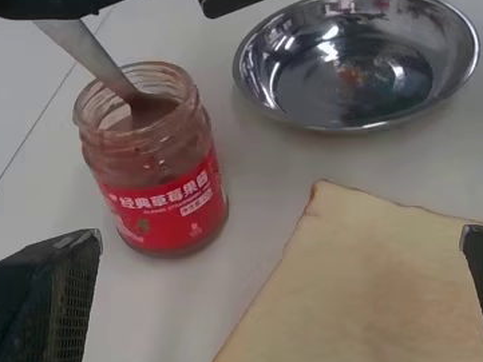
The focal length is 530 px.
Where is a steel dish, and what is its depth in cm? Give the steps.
Position in the image: (357, 58)
Edge pixels: (232, 67), (478, 53)
Span in the image = √((478 − 232)² + (67 − 53)²) = 246 px
Real span ≈ 14.0 cm
Distance from the camera = focal length × real span / span in the image = 530 × 14.0 / 246 = 30.2 cm
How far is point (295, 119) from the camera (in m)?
0.285
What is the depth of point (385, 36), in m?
0.331
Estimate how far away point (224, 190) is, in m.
0.257
